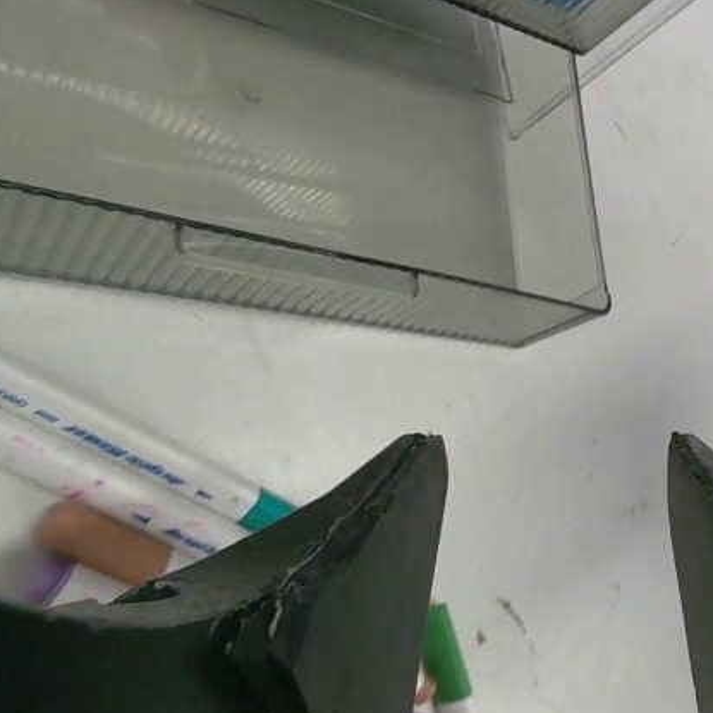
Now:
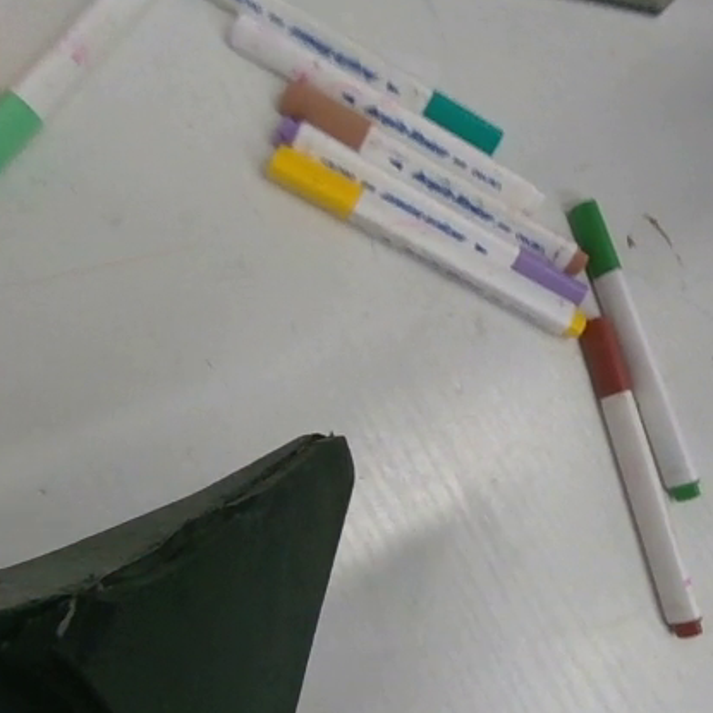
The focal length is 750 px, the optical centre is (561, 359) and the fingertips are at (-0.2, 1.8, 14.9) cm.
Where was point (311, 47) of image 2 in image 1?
[95, 451]
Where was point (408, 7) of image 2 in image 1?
[236, 365]
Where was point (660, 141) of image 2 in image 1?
[517, 503]
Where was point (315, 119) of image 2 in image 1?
[92, 556]
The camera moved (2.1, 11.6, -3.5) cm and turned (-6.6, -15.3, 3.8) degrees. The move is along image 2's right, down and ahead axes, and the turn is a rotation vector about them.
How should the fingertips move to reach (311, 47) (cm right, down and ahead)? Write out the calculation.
Same point in image 1: (95, 451)
Lens distortion: small
Without the rotation = (95, 451) rotated by (6.6, 15.3, -3.8) degrees = (344, 379)
Disparity in y = 379 − 47 = 332 px
Pixels from centre = 379 − 359 = 20 px
Depth = (focal length × move down − pixels from centre × move ahead) ÷ disparity = (750 × 11.6 − 20 × (-3.5)) ÷ 332 = (8700 − (-70)) ÷ 332 = 8770 ÷ 332 = 26.4 cm
Right of the camera ≈ -8.9 cm
Down from the camera ≈ -11.1 cm
Offset = (right, down, depth) − fingertips = (-8.9, -11.1, 26.4) − (-0.2, 1.8, 14.9) = (-8.7, -12.9, 11.5) cm
Between the fingers? no
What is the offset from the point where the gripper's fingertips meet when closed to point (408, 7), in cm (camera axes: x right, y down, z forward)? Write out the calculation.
Same point in image 1: (236, 365)
Lens distortion: small
Without the rotation = (236, 365) rotated by (6.6, 15.3, -3.8) degrees = (451, 294)
Disparity in y = 294 − 7 = 287 px
Pixels from centre = 294 − 359 = -65 px
Depth = (focal length × move down − pixels from centre × move ahead) ÷ disparity = (750 × 11.6 − (-65) × (-3.5)) ÷ 287 = (8700 − 227.5) ÷ 287 = 8472.5 ÷ 287 = 29.5 cm
Right of the camera ≈ -6.1 cm
Down from the camera ≈ -14.0 cm
Offset = (right, down, depth) − fingertips = (-6.1, -14.0, 29.5) − (-0.2, 1.8, 14.9) = (-5.9, -15.8, 14.6) cm
Between the fingers? no
